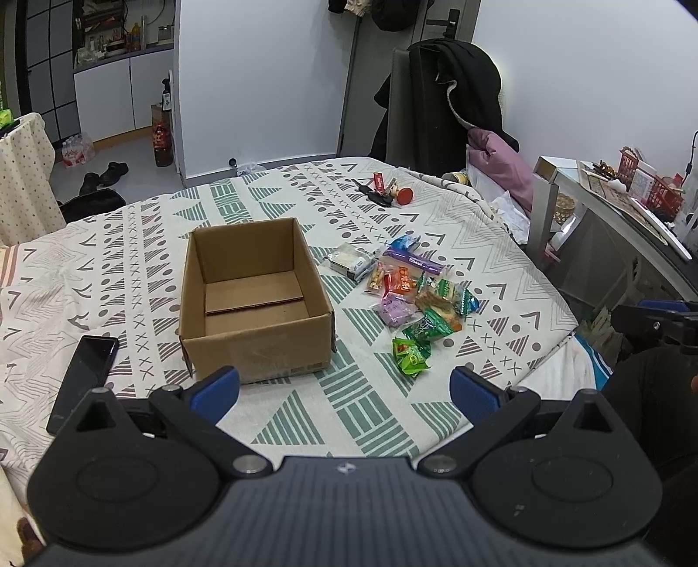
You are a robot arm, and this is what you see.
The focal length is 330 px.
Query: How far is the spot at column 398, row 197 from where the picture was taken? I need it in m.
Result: It's about 0.71 m away.
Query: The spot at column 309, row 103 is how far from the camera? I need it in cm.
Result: It's roughly 159 cm from the lens.
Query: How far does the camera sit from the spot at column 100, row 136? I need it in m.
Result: Estimated at 1.88 m.
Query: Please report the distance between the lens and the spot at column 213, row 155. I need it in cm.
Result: About 153 cm from the camera.
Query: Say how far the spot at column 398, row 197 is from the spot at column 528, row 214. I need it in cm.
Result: Roughly 43 cm.
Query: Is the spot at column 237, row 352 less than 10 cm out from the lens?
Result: Nope.
